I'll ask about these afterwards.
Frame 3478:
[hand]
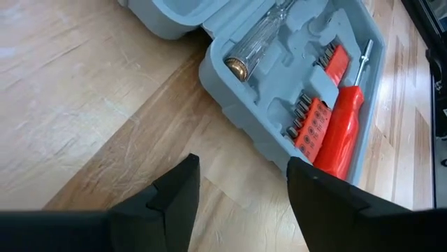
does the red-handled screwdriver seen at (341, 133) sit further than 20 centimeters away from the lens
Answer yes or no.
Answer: No.
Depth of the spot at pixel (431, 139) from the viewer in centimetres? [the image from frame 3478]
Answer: It's about 32.8 centimeters away.
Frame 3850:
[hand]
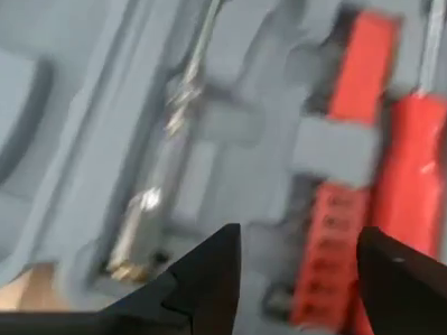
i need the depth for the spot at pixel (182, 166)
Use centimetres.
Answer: 13.4 centimeters or so.
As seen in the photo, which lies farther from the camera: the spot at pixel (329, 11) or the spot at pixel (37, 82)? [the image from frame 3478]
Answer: It would be the spot at pixel (329, 11).
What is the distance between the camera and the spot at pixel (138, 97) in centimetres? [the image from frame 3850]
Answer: It's about 12.6 centimeters away.
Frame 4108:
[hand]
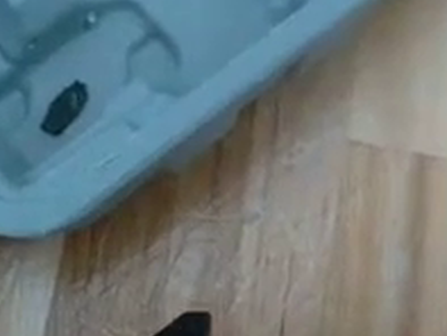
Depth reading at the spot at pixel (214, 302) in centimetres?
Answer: The spot at pixel (214, 302) sits about 12.3 centimeters away.
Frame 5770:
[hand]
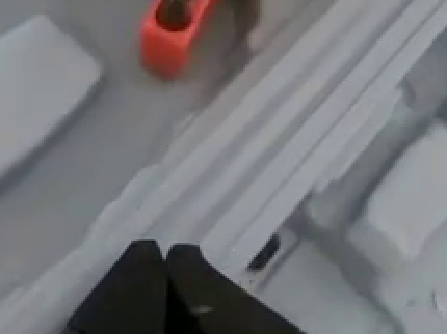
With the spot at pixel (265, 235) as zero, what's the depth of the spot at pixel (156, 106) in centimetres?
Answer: The spot at pixel (156, 106) is 2.1 centimeters farther back.
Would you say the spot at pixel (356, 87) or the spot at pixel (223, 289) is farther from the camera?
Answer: The spot at pixel (356, 87) is further away.
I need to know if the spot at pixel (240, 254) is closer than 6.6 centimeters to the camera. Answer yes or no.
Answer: No.
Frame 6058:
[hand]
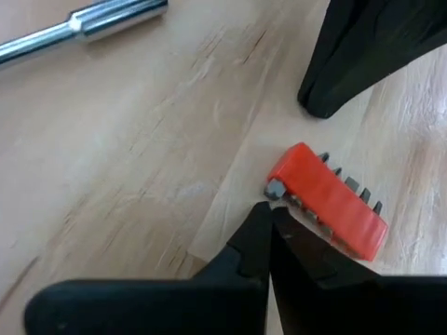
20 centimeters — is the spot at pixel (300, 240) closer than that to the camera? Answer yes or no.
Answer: Yes.
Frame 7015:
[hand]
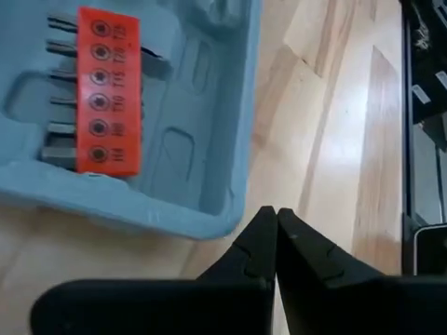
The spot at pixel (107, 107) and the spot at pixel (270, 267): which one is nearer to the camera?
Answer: The spot at pixel (270, 267) is closest.
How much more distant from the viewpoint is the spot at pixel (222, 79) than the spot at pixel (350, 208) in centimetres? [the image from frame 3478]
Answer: Something like 3.9 centimeters.
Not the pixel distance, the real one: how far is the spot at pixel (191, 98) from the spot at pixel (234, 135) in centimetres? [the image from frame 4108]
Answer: Around 2.6 centimeters, point to point.
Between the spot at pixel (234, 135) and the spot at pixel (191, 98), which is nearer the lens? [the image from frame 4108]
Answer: The nearer one is the spot at pixel (191, 98).
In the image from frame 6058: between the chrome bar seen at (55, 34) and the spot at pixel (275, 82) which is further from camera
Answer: the spot at pixel (275, 82)
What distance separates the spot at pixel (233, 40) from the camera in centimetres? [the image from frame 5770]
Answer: That's 15.7 centimeters.
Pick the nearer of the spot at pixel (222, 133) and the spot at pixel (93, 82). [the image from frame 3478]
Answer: Going with the spot at pixel (93, 82).
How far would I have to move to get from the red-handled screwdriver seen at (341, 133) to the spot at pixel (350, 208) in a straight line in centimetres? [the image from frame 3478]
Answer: The distance is about 9.9 centimeters.
